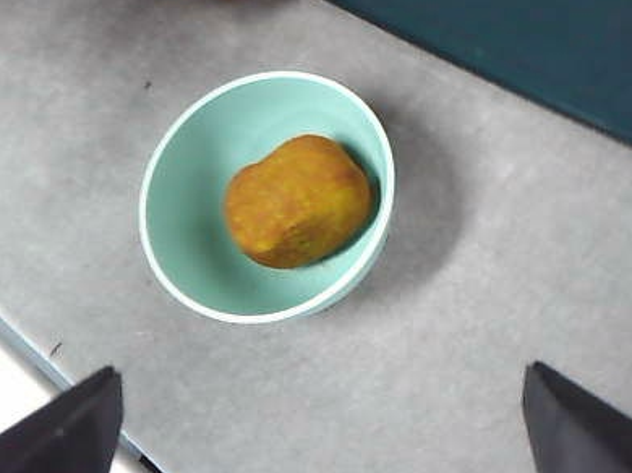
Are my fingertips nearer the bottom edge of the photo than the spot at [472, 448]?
No.
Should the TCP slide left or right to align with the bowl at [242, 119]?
Hmm, left.
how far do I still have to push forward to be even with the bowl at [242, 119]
Around 25 cm to go.
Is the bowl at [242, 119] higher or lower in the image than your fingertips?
The bowl at [242, 119] is higher in the image.
